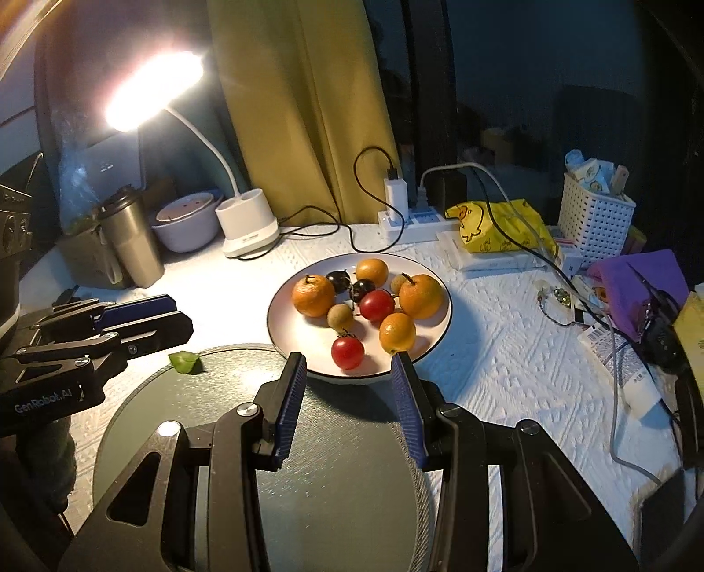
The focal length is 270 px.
Taking depth into account, the spot at 511,304 and the spot at 347,117 are 32.6 cm apart.
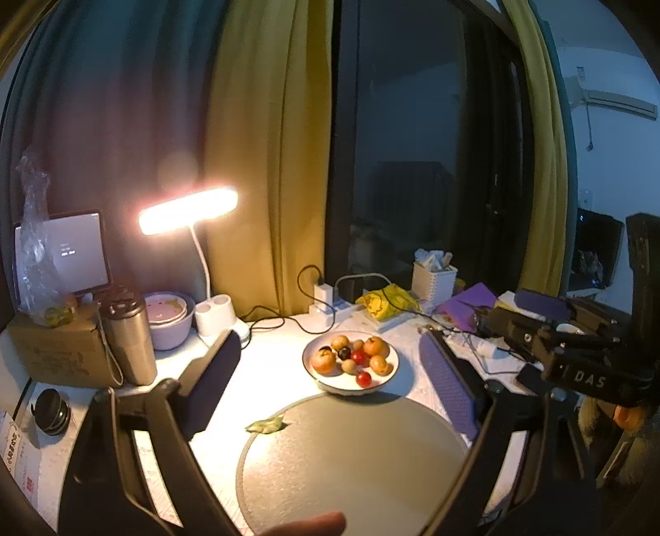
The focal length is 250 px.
Taking depth into account, the spot at 317,407 and the spot at 230,432 are 14.2 cm apart.
